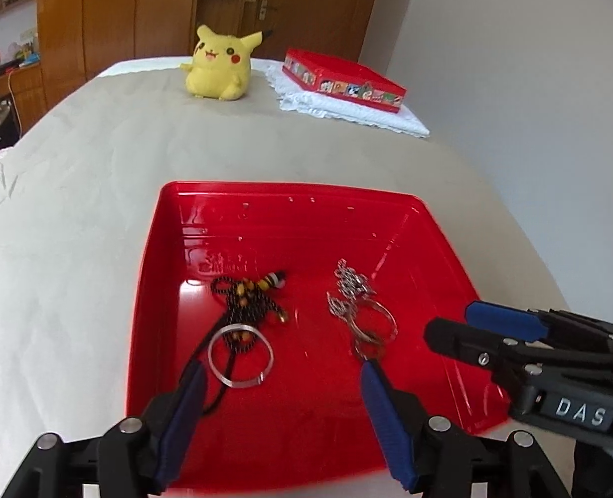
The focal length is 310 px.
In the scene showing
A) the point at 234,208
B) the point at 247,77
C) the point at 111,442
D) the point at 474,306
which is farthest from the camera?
the point at 247,77

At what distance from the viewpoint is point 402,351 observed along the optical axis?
25.2cm

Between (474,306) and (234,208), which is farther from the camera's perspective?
(234,208)

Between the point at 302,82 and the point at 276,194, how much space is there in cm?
49.3

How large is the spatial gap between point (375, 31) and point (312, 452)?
2.708 m

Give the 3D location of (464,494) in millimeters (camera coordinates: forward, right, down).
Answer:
(43, 36, 51)

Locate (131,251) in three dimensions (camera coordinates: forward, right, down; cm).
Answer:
(25.8, -16.7, -0.1)

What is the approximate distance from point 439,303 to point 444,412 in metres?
0.102

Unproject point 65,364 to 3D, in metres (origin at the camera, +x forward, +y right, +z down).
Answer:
(0.169, -0.187, 0.084)

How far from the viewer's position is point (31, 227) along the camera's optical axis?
0.810 feet

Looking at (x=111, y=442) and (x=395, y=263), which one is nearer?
(x=111, y=442)

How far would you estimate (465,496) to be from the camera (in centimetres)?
4.3

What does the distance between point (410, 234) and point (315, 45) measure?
257.1 cm

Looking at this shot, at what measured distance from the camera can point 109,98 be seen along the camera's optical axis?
0.515 m

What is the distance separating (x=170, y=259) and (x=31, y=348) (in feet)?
0.495

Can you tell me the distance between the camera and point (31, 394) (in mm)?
142

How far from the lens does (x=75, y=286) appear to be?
8.55 inches

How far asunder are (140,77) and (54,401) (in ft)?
2.594

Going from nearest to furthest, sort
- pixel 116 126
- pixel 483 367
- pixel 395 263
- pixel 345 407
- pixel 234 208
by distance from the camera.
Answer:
pixel 483 367
pixel 345 407
pixel 234 208
pixel 395 263
pixel 116 126

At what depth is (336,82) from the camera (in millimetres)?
593

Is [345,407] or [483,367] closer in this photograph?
[483,367]

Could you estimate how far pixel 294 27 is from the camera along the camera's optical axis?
6.711 feet

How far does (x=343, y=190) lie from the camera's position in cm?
28.4
